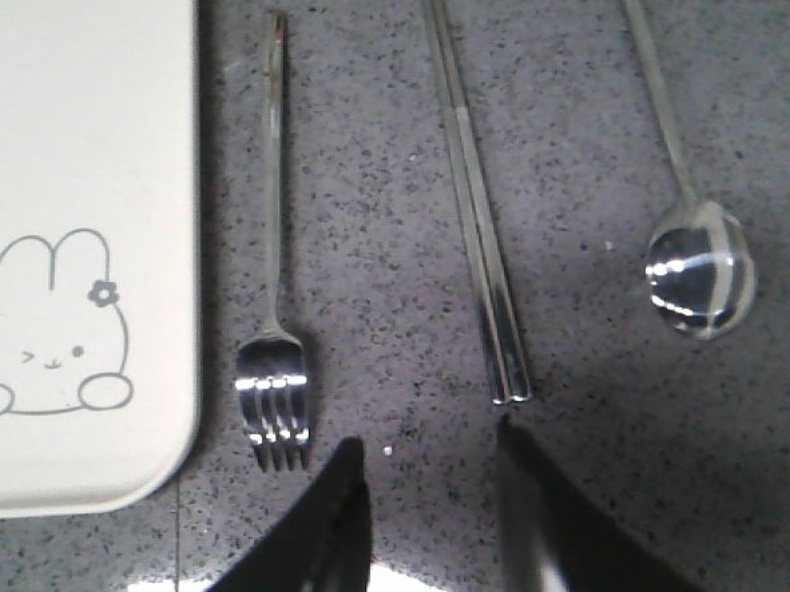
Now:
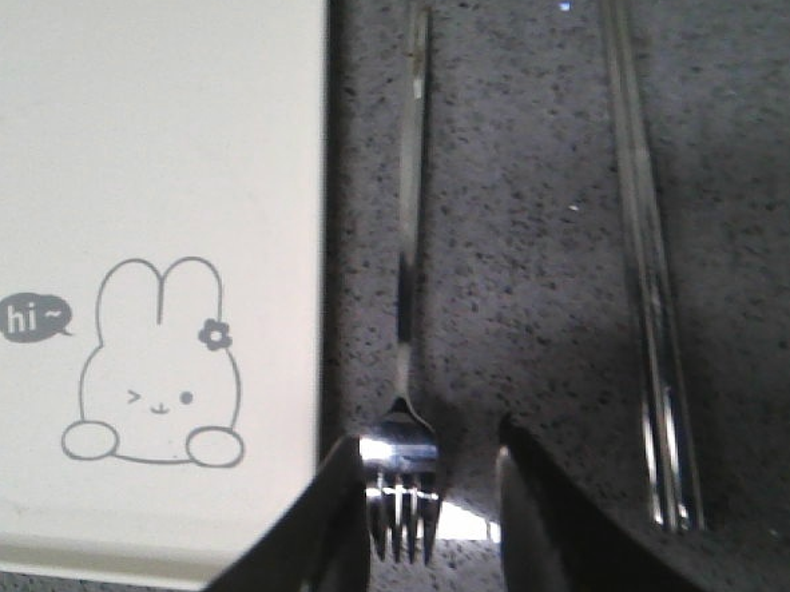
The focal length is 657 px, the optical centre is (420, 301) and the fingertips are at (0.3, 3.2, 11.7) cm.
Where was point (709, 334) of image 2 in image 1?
[526, 246]
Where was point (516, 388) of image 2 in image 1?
[374, 308]
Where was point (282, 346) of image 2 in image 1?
[166, 296]
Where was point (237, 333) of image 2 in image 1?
[124, 290]
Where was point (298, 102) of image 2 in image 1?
[175, 93]
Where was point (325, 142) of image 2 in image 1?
[198, 127]
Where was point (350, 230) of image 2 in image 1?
[224, 193]
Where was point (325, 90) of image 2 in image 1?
[197, 85]
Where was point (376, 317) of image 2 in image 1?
[249, 264]
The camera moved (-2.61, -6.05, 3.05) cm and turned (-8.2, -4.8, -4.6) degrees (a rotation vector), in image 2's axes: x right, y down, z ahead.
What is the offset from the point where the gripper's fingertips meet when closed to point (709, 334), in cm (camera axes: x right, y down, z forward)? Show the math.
In image 1: (526, 246)
Lens distortion: small
Without the rotation = (526, 246) rotated by (8.2, 4.8, 4.6) degrees = (595, 159)
Shift in y = 159 − 334 = -175 px
Pixels from centre = 159 − 301 = -142 px
Depth = (focal length × move down − pixels from centre × move ahead) / shift = (657 × (-6.05) − (-142) × 3.05) / (-175) = (-3974.85 − (-433.1)) / (-175) = -3541.75 / (-175) = 20.2 cm
Right of the camera = (x − centre x) × depth / focal length = (709 − 420) × 20.2 / 657 = 8.9 cm
Down from the camera = (y − centre y) × depth / focal length = (334 − 301) × 20.2 / 657 = 1.0 cm
Offset = (right, down, depth) − fingertips = (8.9, 1.0, 20.2) − (0.3, 3.2, 11.7) = (8.6, -2.2, 8.5) cm
Would the fingertips close on that exact spot? no
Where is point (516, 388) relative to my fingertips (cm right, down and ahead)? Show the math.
In image 1: (374, 308)
Lens distortion: small
Without the rotation = (374, 308) rotated by (8.2, 4.8, 4.6) degrees = (432, 212)
Shift in y = 212 − 388 = -176 px
Pixels from centre = 212 − 301 = -89 px
Depth = (focal length × move down − pixels from centre × move ahead) / shift = (657 × (-6.05) − (-89) × 3.05) / (-176) = (-3974.85 − (-271.45)) / (-176) = -3703.4 / (-176) = 21.0 cm
Right of the camera = (x − centre x) × depth / focal length = (516 − 420) × 21.0 / 657 = 3.1 cm
Down from the camera = (y − centre y) × depth / focal length = (388 − 301) × 21.0 / 657 = 2.8 cm
Offset = (right, down, depth) − fingertips = (3.1, 2.8, 21.0) − (0.3, 3.2, 11.7) = (2.8, -0.4, 9.3) cm
Would the fingertips close on that exact spot? no
